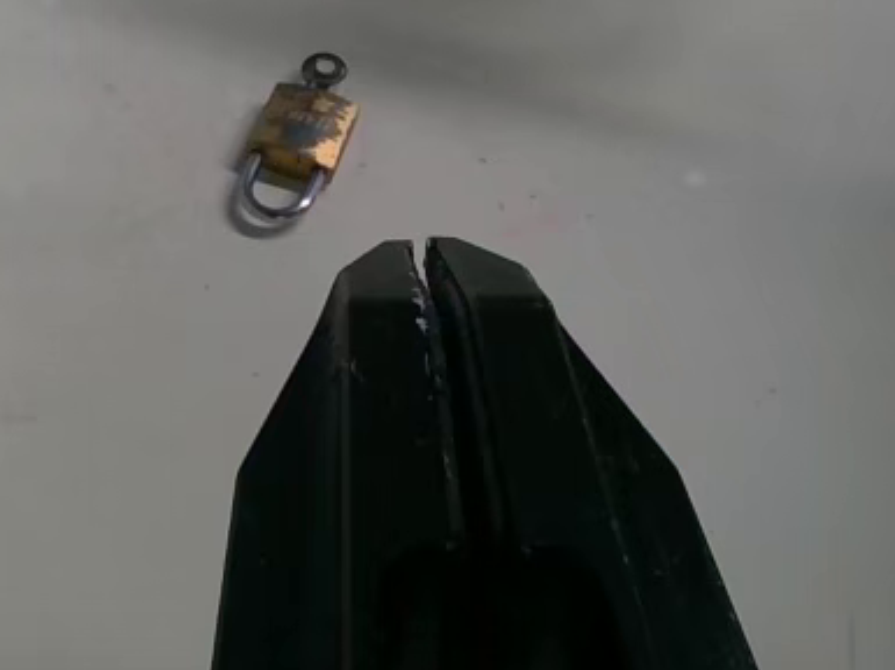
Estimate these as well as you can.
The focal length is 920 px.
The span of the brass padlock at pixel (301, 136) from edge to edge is 2.3 cm.
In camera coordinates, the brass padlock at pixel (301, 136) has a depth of 22.3 cm.
